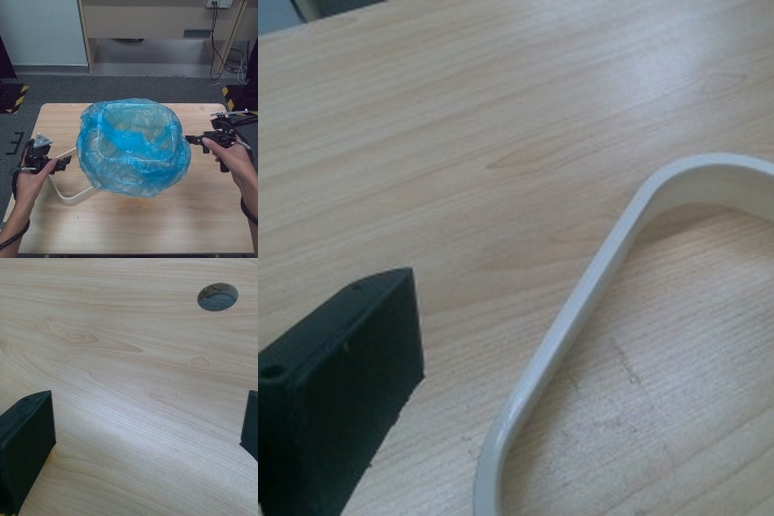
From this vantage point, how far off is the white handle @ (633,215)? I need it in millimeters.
It's about 170 mm away.
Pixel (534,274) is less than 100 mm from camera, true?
no
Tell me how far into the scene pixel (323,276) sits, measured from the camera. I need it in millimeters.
I'd estimate 214 mm.
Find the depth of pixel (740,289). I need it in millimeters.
That's 182 mm.
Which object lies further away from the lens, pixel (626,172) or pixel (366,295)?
Pixel (626,172), by depth.
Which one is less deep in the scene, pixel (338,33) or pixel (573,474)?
That's pixel (573,474).
